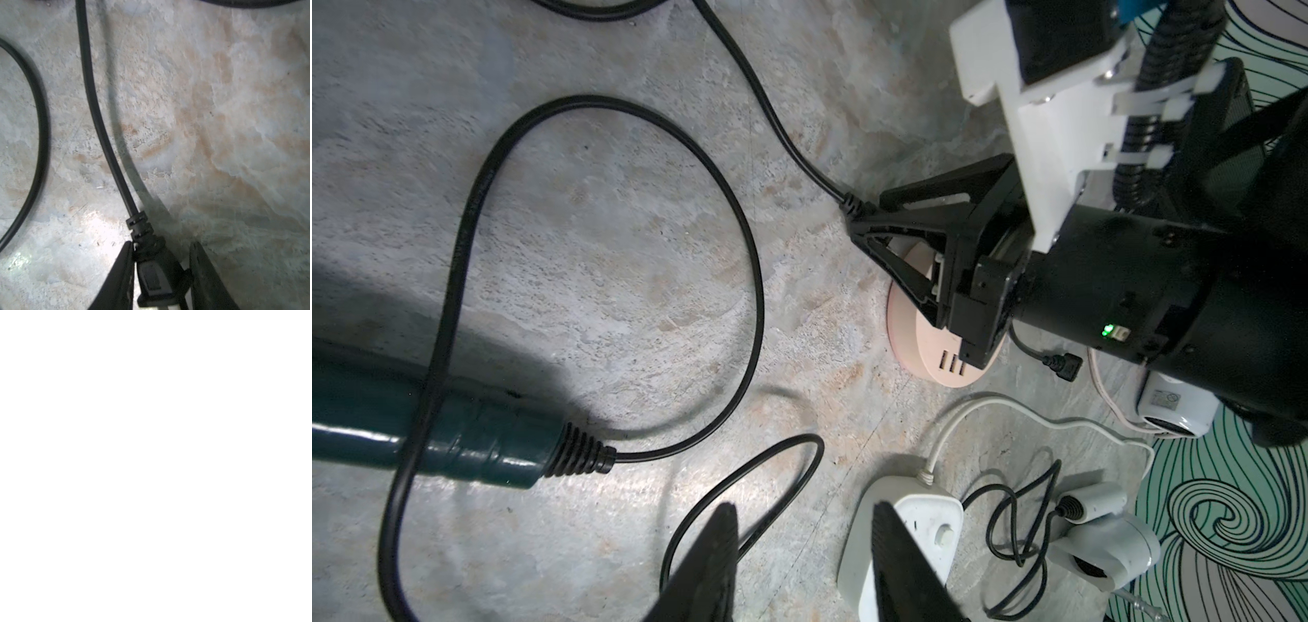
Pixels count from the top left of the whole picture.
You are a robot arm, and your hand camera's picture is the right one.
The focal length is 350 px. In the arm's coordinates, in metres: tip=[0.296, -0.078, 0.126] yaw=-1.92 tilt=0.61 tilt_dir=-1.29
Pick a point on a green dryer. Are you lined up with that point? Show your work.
Green dryer: at (445, 435)
Going straight down, the gripper lands at: (701, 387)
Error right in the picture ≈ -0.096 m
Error up in the picture ≈ 0.009 m (measured parallel to the ground, though from here the point appears below the landing spot)
Picture right, in the arm's axes = (cos(yaw), sin(yaw)) = (cos(-1.92), sin(-1.92)) = (-0.342, -0.940)
Picture up, in the arm's axes = (-sin(yaw), cos(yaw)) = (0.940, -0.342)
Move = error right × picture right + error up × picture up = -0.096 × (-0.342, -0.940) + 0.009 × (0.940, -0.342) = (0.041, 0.087) m
Goal = tip + move = (0.296, -0.078) + (0.041, 0.087) = (0.337, 0.009) m
Distance to move = √(0.041² + 0.087²) = 0.096 m
Lined up (within 0.02 m)? 0.096 ≥ 0.02, so no
